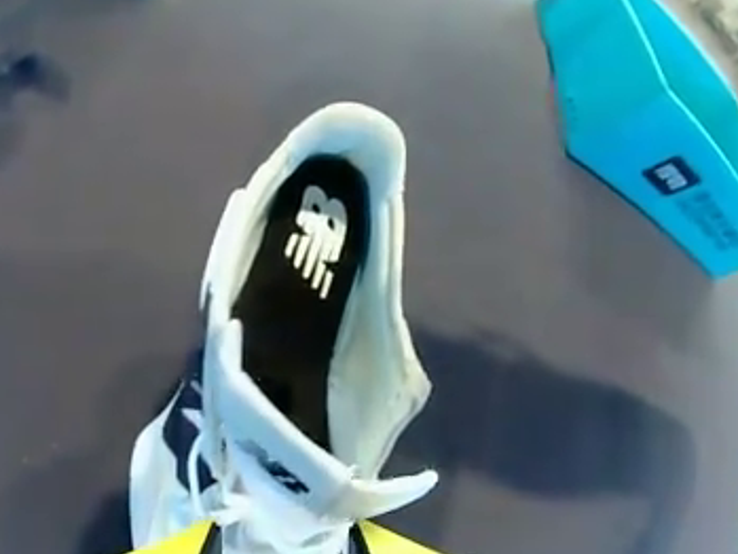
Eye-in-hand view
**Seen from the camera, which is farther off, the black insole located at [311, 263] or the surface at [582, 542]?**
the surface at [582, 542]

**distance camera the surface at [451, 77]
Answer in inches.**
15.0 in

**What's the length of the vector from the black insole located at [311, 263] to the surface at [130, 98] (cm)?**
17.8 cm

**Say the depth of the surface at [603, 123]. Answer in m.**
0.376 m

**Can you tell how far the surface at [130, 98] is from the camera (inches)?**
10.1 in

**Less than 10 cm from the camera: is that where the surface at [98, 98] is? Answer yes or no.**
no

